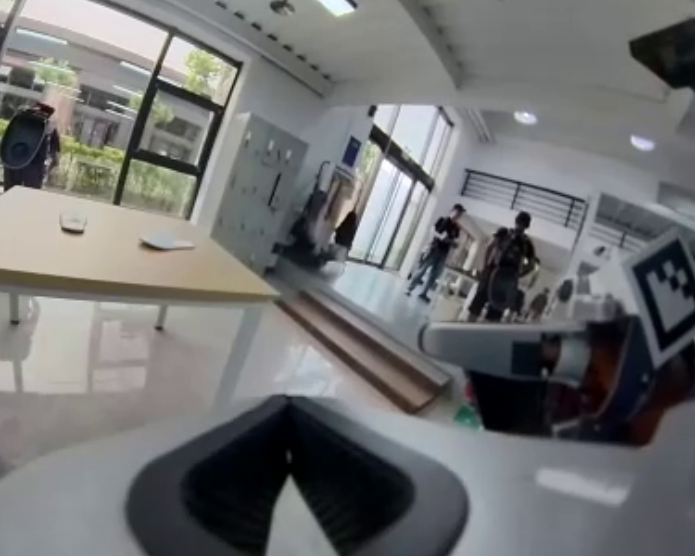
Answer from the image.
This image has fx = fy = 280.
Are the camera and the slippers @ column 71, row 225 separated by more than 0.3 m? Yes or no?
Yes.
What's the depth to point column 393, row 256? [m] Round it.
7.0 m.
In the actual world, the slippers @ column 71, row 225 is how far from point column 332, row 76? [m] Round it.
3.6 m.
Depth-wise, how much farther is point column 241, row 139 than point column 232, row 330? [m] Round it.
0.6 m.
If I'm looking through this camera, how far away is point column 215, row 34? [m] Round it.
2.0 m.
